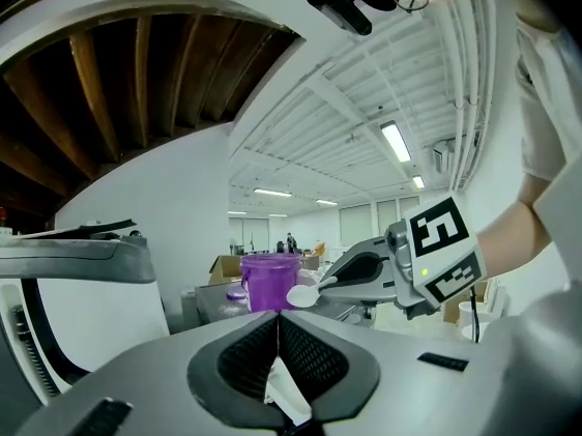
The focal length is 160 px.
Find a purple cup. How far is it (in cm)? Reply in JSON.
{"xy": [269, 275], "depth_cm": 34.7}
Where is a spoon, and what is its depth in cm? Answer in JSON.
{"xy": [301, 296], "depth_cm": 21.6}
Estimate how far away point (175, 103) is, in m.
0.848
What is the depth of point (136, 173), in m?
1.095
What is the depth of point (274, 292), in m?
0.353
